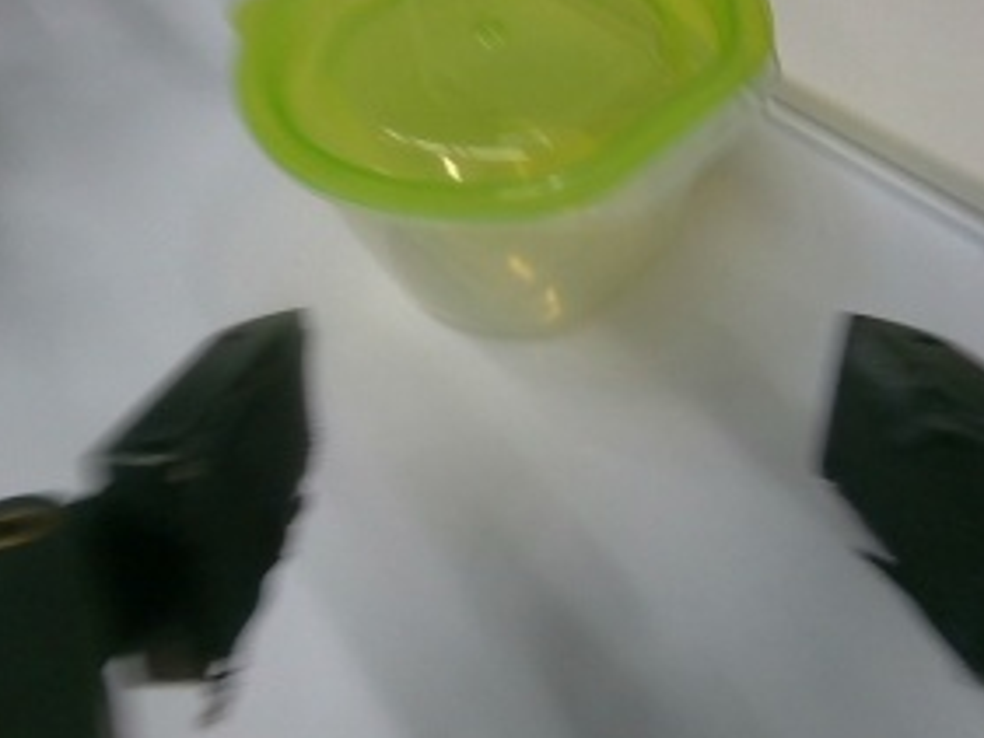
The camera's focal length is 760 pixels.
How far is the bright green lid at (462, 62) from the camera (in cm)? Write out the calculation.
Physical size ~ 10.1 cm
Edges: (239, 62), (765, 62)
Apparent size = 765 - 239 = 526 px
Distance = focal length * physical size / apparent size = 760 * 10.1 / 526 = 14.6 cm
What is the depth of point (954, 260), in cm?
18.0
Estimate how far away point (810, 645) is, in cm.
13.7
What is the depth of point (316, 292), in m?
0.20
